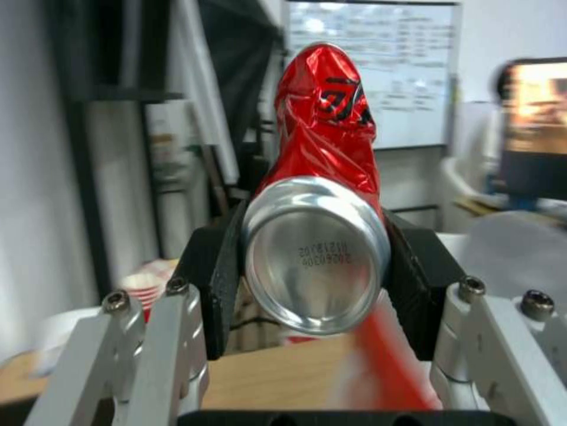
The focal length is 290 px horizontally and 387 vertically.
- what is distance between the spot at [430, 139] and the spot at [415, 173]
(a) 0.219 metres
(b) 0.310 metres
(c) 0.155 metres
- b
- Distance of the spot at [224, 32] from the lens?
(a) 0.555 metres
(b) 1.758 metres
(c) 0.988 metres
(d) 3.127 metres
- c
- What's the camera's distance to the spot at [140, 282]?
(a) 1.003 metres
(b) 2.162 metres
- a
